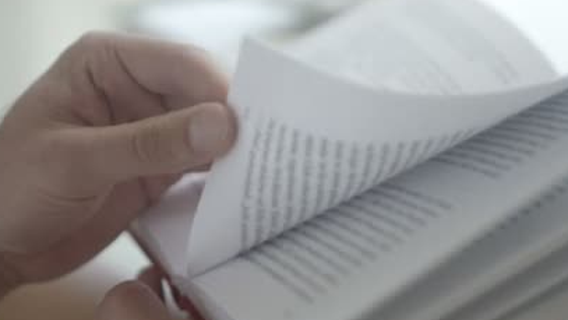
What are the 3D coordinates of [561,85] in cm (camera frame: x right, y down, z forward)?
(12, -3, 39)

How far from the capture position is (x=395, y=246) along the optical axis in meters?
0.37

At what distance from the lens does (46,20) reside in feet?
5.25

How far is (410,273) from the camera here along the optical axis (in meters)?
0.35

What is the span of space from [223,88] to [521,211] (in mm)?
202

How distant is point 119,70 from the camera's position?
1.77 ft

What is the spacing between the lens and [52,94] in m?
0.52

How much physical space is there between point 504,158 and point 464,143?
0.04 meters

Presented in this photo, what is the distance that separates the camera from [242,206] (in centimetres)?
41

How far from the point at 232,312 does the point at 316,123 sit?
0.09 m

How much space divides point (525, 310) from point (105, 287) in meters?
0.30

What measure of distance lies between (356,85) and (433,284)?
0.09m

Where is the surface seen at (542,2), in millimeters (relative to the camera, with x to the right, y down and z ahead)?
(215, -132, 730)

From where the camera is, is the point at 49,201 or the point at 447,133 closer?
the point at 447,133

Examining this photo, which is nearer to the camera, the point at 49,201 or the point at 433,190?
the point at 433,190

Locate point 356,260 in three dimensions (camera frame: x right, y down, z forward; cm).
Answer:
(3, 4, 37)

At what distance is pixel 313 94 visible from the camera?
1.27 ft

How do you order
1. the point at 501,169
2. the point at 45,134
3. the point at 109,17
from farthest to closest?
the point at 109,17
the point at 45,134
the point at 501,169

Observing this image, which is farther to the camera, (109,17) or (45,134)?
(109,17)

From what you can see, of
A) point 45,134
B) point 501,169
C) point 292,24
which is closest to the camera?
point 501,169

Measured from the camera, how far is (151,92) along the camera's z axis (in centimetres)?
56

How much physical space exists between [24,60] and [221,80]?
3.78 ft

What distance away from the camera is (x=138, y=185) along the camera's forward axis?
569mm
